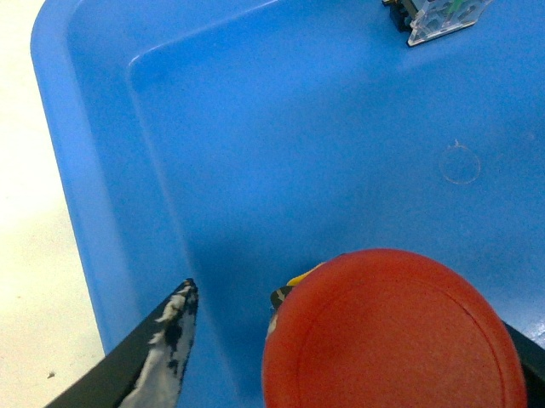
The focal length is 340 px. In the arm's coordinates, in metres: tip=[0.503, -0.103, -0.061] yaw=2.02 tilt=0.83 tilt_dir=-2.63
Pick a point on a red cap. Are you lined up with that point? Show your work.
Red cap: at (392, 331)
Where the gripper would land if lowered straight down: (311, 286)
Offset right in the image ~ 0.012 m
Offset up in the image ~ -0.010 m
Image right, in the arm's axes = (cos(yaw), sin(yaw)) = (cos(2.02), sin(2.02)) = (-0.434, 0.901)
Image up, in the arm's axes = (-sin(yaw), cos(yaw)) = (-0.901, -0.434)
Move = offset right * image right + offset up * image up = 0.012 * (-0.434, 0.901) + (-0.010) * (-0.901, -0.434) = (0.004, 0.015) m
Goal = tip + move = (0.503, -0.103) + (0.004, 0.015) = (0.507, -0.088) m
Distance to move = sqrt(0.004**2 + 0.015**2) = 0.016 m
Lined up (within 0.02 m)? 0.016 < 0.02, so yes
